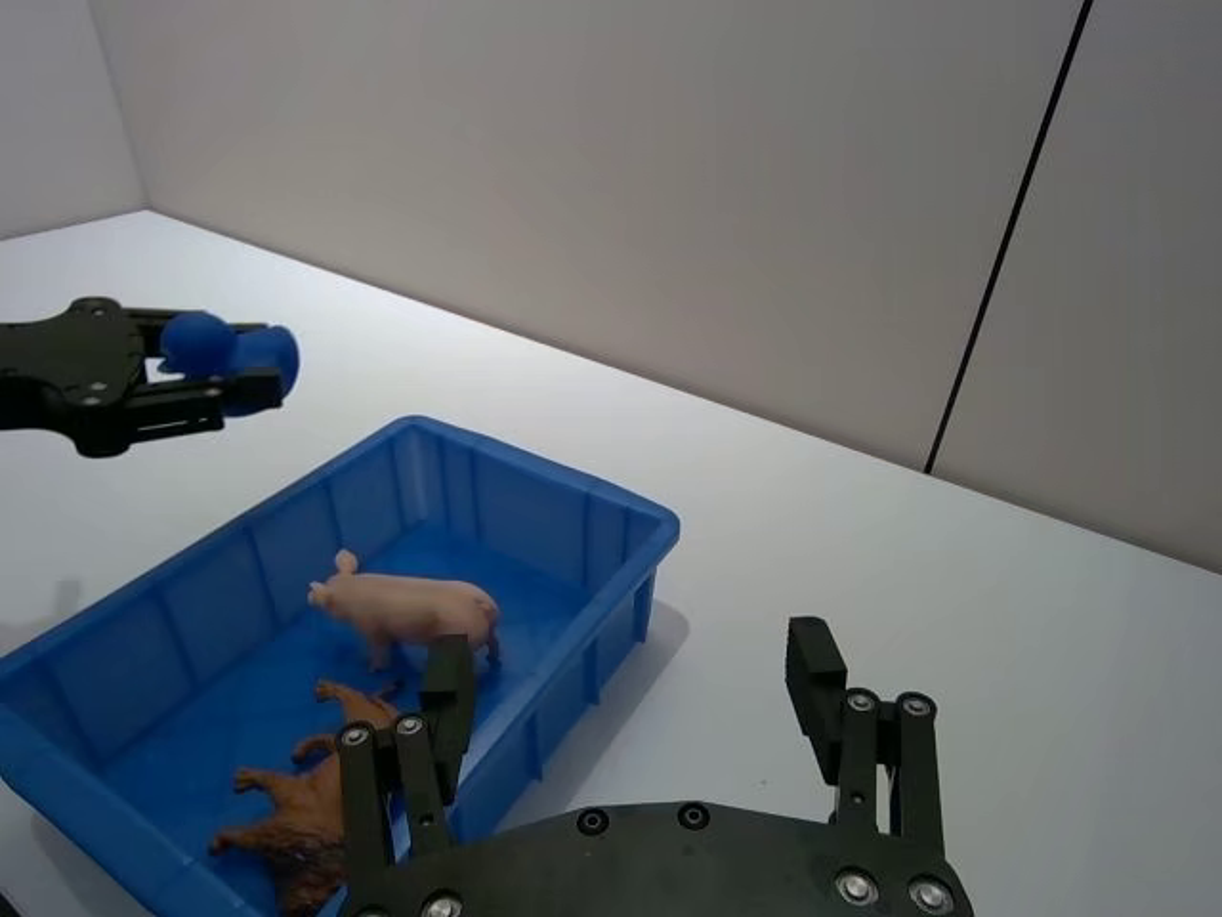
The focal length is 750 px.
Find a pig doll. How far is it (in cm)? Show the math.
Location: (392, 610)
Edge pixels: (307, 595), (497, 647)
Span in pixels = sqrt((497 - 307)**2 + (647 - 595)**2) = 197 px
Actual span ~ 9.2 cm
Distance from the camera = focal length * actual span / span in pixels = 750 * 9.2 / 197 = 35.0 cm
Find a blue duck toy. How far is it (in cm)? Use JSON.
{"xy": [201, 344], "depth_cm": 31.1}
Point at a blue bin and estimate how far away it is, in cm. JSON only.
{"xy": [176, 682], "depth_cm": 34.0}
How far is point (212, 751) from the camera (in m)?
0.326
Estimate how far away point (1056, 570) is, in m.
0.452
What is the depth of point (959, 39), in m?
0.416
